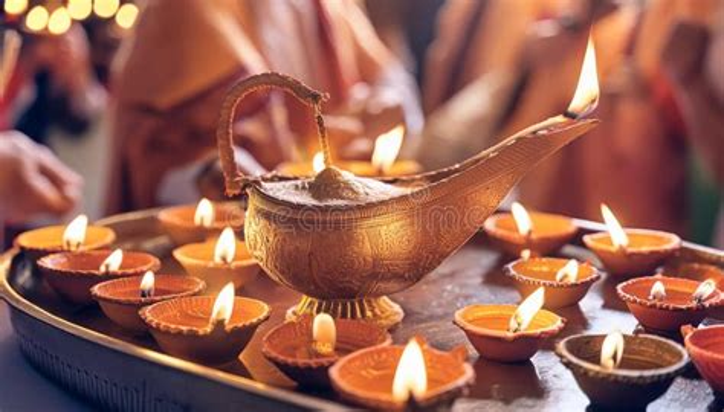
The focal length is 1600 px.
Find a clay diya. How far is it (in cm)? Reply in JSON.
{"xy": [205, 325], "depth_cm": 85.4}
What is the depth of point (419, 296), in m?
0.963
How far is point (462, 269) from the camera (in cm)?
103.3
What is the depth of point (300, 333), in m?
0.826
